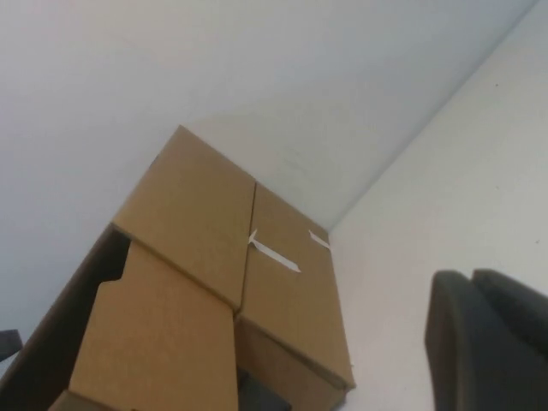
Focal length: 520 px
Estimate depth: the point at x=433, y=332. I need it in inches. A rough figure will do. 5
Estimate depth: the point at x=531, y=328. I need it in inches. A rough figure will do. 3
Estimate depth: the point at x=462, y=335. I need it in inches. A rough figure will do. 3
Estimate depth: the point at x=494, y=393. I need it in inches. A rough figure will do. 2
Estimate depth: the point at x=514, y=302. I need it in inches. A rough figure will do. 4
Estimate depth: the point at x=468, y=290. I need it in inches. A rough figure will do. 4
